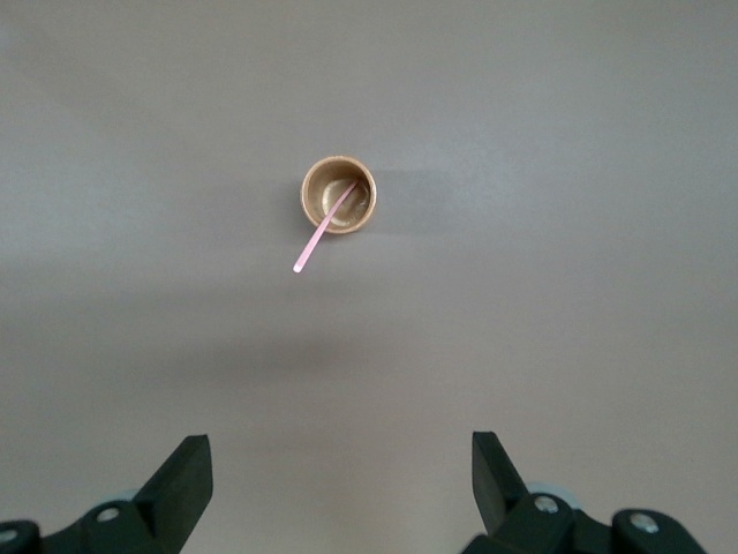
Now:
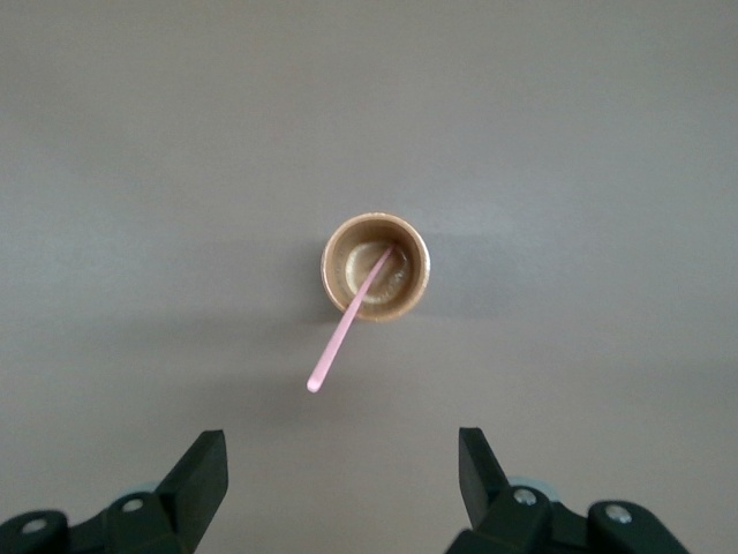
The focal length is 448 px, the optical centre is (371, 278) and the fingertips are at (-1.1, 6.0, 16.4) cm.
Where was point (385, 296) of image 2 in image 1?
[353, 219]
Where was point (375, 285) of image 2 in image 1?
[343, 211]
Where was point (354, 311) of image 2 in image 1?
[324, 227]
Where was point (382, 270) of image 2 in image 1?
[348, 200]
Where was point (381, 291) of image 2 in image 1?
[349, 216]
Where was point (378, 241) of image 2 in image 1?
[346, 178]
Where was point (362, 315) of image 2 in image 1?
[330, 229]
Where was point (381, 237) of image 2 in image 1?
[347, 175]
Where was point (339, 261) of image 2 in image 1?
[315, 194]
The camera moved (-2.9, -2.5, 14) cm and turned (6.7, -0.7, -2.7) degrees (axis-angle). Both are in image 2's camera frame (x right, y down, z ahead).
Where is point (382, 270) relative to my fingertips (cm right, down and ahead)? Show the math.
In image 1: (348, 200)
Lens distortion: small
Without the rotation = (348, 200) rotated by (-6.7, 0.7, 2.7) degrees = (356, 252)
Disparity in x = 356 - 382 = -26 px
Pixels from centre = 356 - 371 = -15 px
Depth = (focal length · move right - pixels from centre · move ahead) / disparity = (448 · (-2.9) - (-15) · 14) / (-26) = (-1299.2 - (-210)) / (-26) = -1089.2 / (-26) = 41.9 cm
Right of the camera = (x - centre x) · depth / focal length = (382 - 371) · 41.9 / 448 = 1.0 cm
Down from the camera = (y - centre y) · depth / focal length = (270 - 278) · 41.9 / 448 = -0.7 cm
Offset = (right, down, depth) - fingertips = (1.0, -0.7, 41.9) - (-1.1, 6.0, 16.4) = (2.1, -6.7, 25.5) cm
If I closed now, would that point be between the fingertips? no
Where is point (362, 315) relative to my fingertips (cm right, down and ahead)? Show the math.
In image 1: (330, 229)
Lens distortion: small
Without the rotation = (330, 229) rotated by (-6.7, 0.7, 2.7) degrees = (337, 280)
Disparity in y = 280 - 315 = -35 px
Pixels from centre = 280 - 278 = 2 px
Depth = (focal length · move down - pixels from centre · move ahead) / disparity = (448 · (-2.5) - 2 · 14) / (-35) = (-1120 - 28) / (-35) = -1148 / (-35) = 32.8 cm
Right of the camera = (x - centre x) · depth / focal length = (362 - 371) · 32.8 / 448 = -0.7 cm
Down from the camera = (y - centre y) · depth / focal length = (315 - 278) · 32.8 / 448 = 2.7 cm
Offset = (right, down, depth) - fingertips = (-0.7, 2.7, 32.8) - (-1.1, 6.0, 16.4) = (0.4, -3.3, 16.4) cm
If I closed now, would that point be between the fingertips? no
